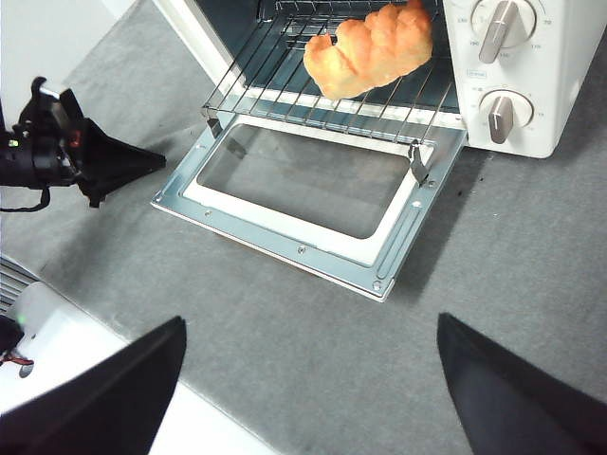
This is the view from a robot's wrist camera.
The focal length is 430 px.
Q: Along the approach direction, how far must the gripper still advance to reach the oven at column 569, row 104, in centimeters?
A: 23cm
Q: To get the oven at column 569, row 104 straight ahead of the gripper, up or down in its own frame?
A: up
